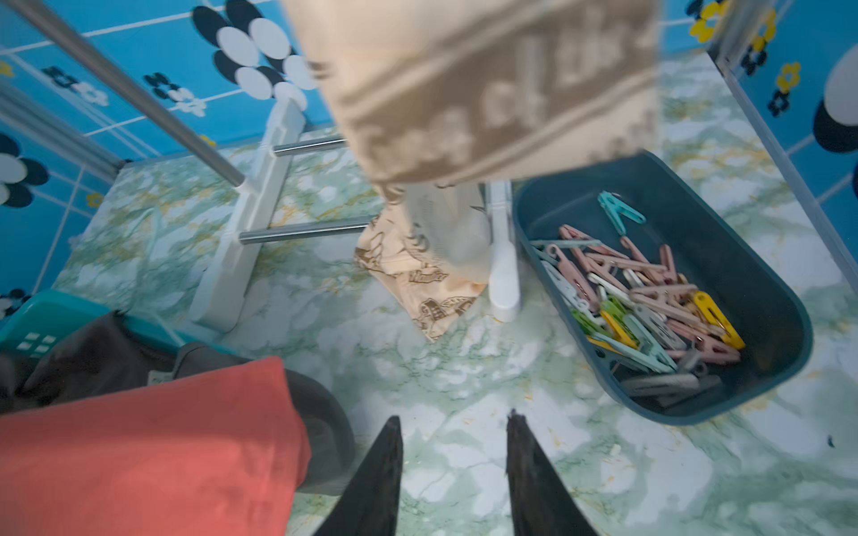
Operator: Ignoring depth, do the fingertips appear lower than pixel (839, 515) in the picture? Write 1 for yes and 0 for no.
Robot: 0.
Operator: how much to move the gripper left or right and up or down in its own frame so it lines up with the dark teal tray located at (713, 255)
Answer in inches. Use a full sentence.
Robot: The alignment correction needed for the dark teal tray located at (713, 255) in the end effector's frame is 10.1 in right and 1.5 in down.
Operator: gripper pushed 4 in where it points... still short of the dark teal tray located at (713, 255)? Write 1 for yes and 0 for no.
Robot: 1
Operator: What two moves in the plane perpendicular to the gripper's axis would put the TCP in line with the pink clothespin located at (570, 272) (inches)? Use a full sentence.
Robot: To center the pink clothespin located at (570, 272) on the tool axis, the gripper moves 5.3 in right and 2.7 in down.
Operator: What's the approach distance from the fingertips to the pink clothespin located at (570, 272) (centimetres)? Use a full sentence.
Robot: The approach depth from the fingertips to the pink clothespin located at (570, 272) is about 22.7 cm.
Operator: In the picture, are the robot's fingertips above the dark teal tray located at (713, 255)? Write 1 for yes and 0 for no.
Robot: 0.
